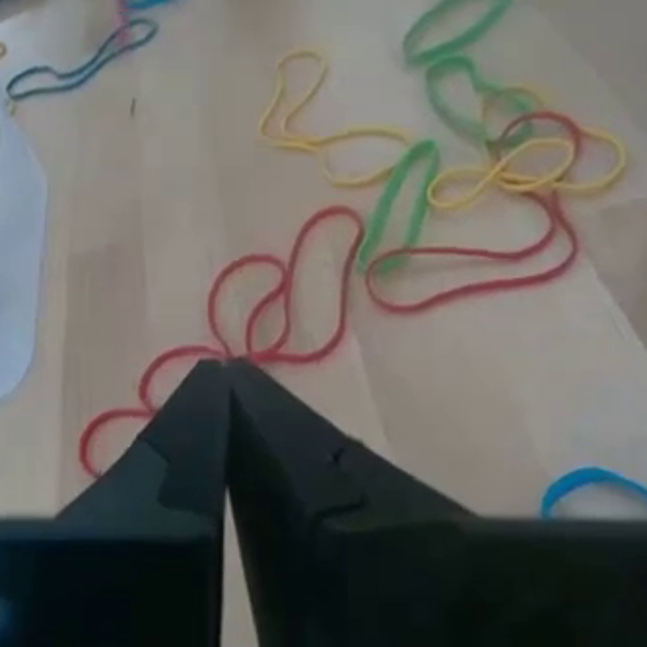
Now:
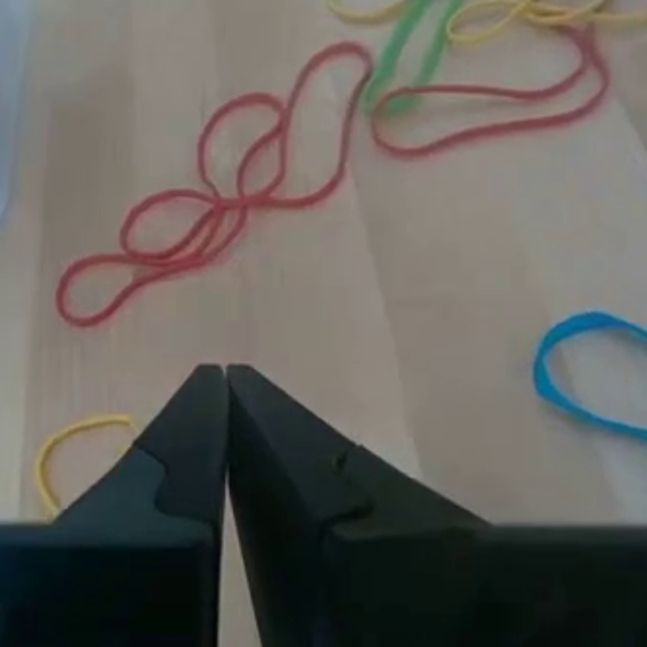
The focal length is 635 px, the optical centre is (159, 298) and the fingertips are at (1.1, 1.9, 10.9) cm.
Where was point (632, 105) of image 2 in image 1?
[602, 266]
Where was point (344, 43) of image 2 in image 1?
[336, 207]
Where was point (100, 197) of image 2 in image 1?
[118, 352]
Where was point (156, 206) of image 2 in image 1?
[171, 362]
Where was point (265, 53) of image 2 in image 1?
[264, 216]
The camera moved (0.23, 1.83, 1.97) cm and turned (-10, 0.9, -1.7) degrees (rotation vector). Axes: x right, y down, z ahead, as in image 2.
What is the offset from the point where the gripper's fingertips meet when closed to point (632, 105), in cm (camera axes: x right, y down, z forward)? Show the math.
Match in image 1: (602, 266)
Lens distortion: small
With the camera's turn undone = (602, 266) rotated by (10, -0.9, 1.7) degrees = (599, 167)
Parallax in y = 167 − 105 = 62 px
Pixels from centre = 167 − 298 = -131 px
Depth = (focal length × move down − pixels from centre × move ahead) ÷ parallax = (635 × 1.83 − (-131) × 1.97) ÷ 62 = (1162.05 − (-258.07)) ÷ 62 = 1420.12 ÷ 62 = 22.9 cm
Right of the camera ≈ 17.3 cm
Down from the camera ≈ -7.1 cm
Offset = (right, down, depth) − fingertips = (17.3, -7.1, 22.9) − (1.1, 1.9, 10.9) = (16.2, -9.0, 12.0) cm
Would the fingertips close on that exact spot? no
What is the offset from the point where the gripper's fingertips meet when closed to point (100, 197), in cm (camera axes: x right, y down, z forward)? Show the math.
Match in image 1: (118, 352)
Lens distortion: small
With the camera's turn undone = (118, 352) rotated by (10, -0.9, 1.7) degrees = (108, 240)
Parallax in y = 240 − 197 = 43 px
Pixels from centre = 240 − 298 = -58 px
Depth = (focal length × move down − pixels from centre × move ahead) ÷ parallax = (635 × 1.83 − (-58) × 1.97) ÷ 43 = (1162.05 − (-114.26)) ÷ 43 = 1276.31 ÷ 43 = 29.7 cm
Right of the camera = (x − centre x) × depth ÷ focal length = (100 − 159) × 29.7 ÷ 635 = -2.8 cm
Down from the camera = (y − centre y) × depth ÷ focal length = (197 − 298) × 29.7 ÷ 635 = -4.7 cm
Offset = (right, down, depth) − fingertips = (-2.8, -4.7, 29.7) − (1.1, 1.9, 10.9) = (-3.9, -6.6, 18.8) cm
Would the fingertips close on that exact spot? no
